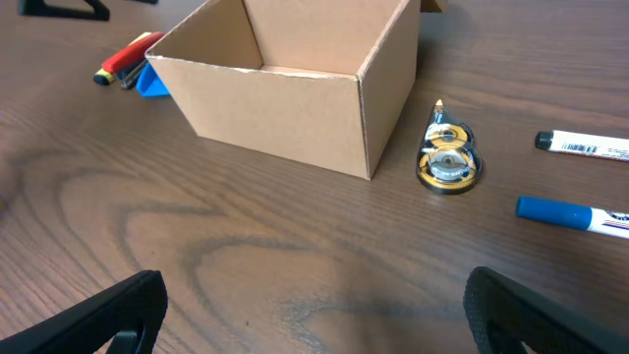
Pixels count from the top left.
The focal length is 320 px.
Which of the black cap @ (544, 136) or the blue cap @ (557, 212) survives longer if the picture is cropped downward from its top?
The blue cap

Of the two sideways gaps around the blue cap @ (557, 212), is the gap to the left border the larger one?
Yes

